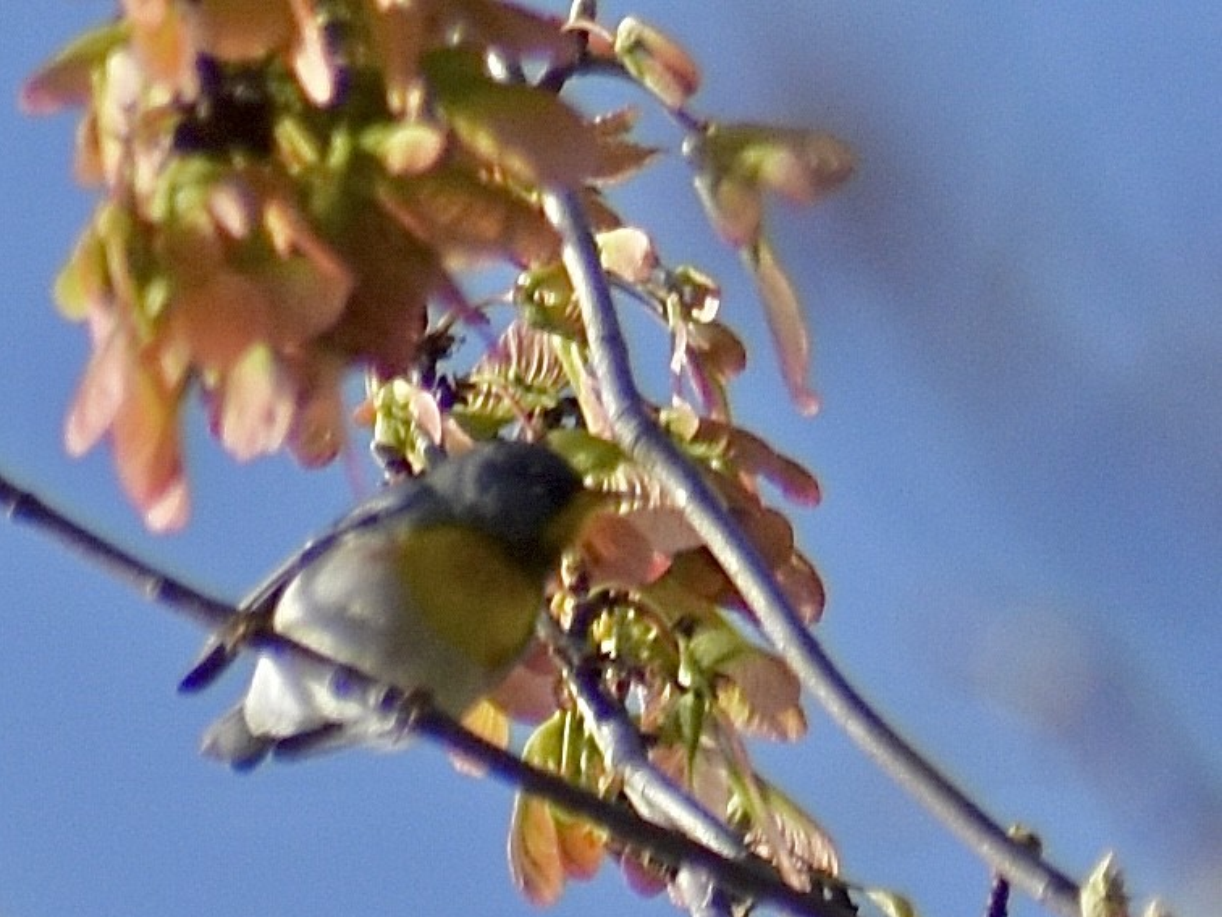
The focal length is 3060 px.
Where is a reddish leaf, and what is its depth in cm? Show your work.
Location: (784, 324)
Opposite edges: (758, 238), (812, 414)
Size in pixels = sqrt((812 - 758)^2 + (414 - 238)^2) = 184 px
True size ≈ 3.2 cm
Distance = focal length * true size / size in pixels = 3060 * 3.2 / 184 = 53.2 cm
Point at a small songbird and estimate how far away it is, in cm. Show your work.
Location: (404, 599)
Opposite edges: (204, 744), (576, 476)
Size in pixels = sqrt((576 - 204)^2 + (744 - 476)^2) = 458 px
True size ≈ 10.3 cm
Distance = focal length * true size / size in pixels = 3060 * 10.3 / 458 = 68.8 cm
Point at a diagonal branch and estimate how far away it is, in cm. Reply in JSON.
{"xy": [763, 584], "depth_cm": 53.5}
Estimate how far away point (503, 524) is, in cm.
66.2
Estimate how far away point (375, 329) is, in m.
0.445
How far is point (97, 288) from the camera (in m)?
0.440
